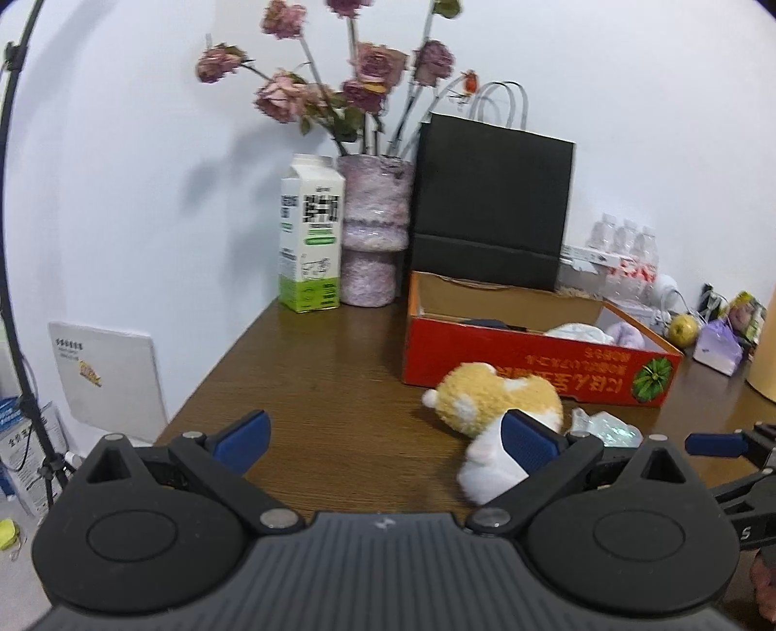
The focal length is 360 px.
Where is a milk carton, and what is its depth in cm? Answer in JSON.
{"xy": [314, 187], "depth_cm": 47.3}
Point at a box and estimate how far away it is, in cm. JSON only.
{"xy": [588, 373], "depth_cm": 33.0}
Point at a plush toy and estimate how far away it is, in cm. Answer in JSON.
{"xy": [473, 397], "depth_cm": 26.0}
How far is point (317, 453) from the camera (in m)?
0.246
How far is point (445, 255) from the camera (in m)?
0.557
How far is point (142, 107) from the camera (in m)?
0.547
